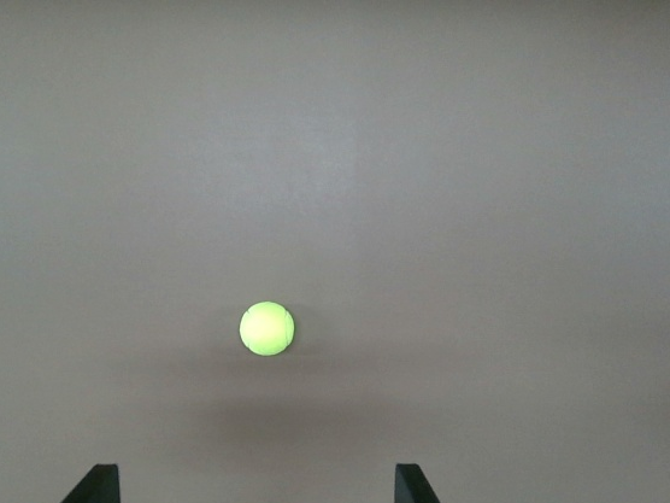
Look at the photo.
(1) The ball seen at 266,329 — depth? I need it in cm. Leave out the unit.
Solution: 56.0
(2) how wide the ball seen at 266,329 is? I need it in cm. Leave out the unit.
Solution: 6.7
